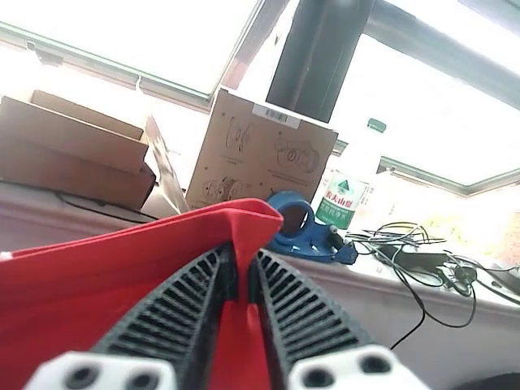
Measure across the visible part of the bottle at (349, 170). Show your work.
Physical size ≈ 5.7 cm
Edges: (337, 165), (370, 181)
Apparent size = √((370 − 337)² + (181 − 165)²) = 37 px
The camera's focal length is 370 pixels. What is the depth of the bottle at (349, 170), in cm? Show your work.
Depth = focal length × physical size ÷ apparent size = 370 × 5.7 ÷ 37 = 57.0 cm
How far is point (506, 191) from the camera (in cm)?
106.2
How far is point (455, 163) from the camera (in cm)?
108.2
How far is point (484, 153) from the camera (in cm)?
104.8
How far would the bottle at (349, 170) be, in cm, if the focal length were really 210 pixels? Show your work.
Depth = focal length × physical size ÷ apparent size = 210 × 5.7 ÷ 37 = 32.4 cm
